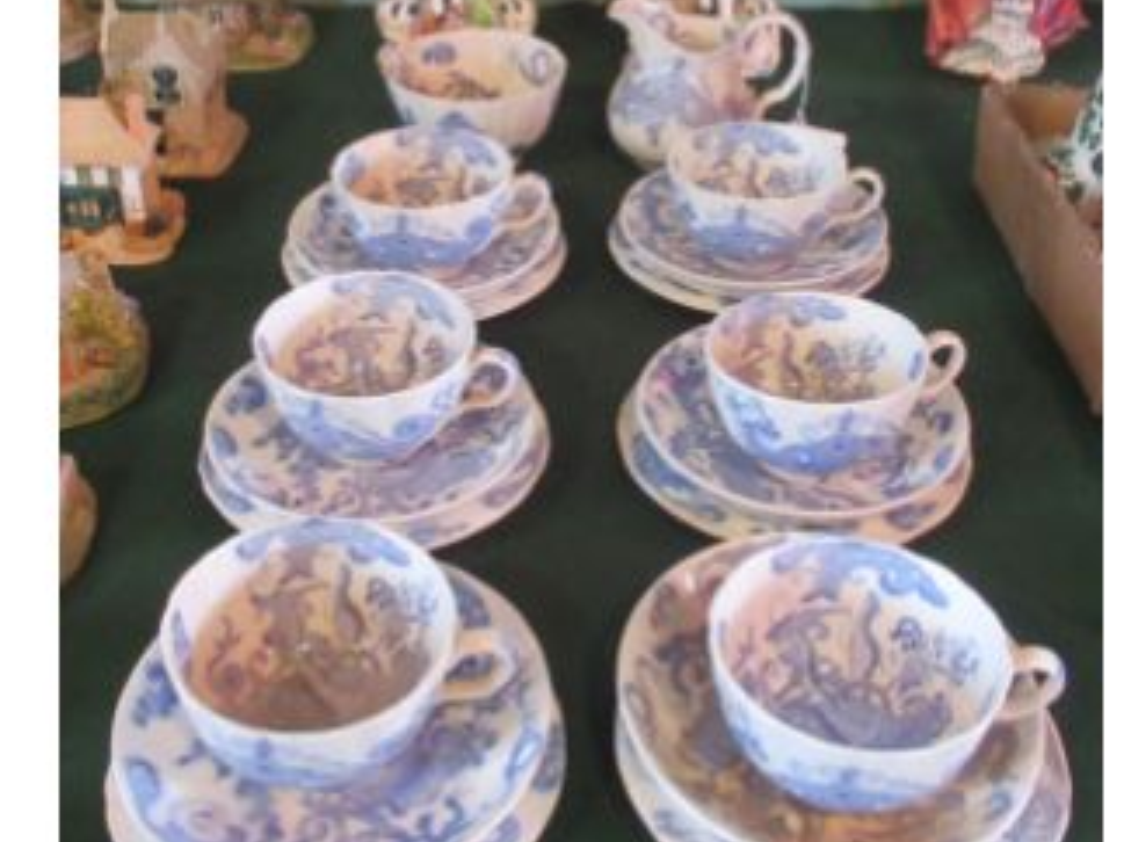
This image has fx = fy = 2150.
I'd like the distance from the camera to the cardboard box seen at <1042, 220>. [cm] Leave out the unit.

106.2

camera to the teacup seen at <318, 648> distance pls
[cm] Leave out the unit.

84.2

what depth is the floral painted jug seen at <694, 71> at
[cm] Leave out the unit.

115.2

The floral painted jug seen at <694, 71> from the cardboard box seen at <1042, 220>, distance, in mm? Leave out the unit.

208

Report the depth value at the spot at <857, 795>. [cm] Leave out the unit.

78.3

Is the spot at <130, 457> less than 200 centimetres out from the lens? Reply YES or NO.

YES

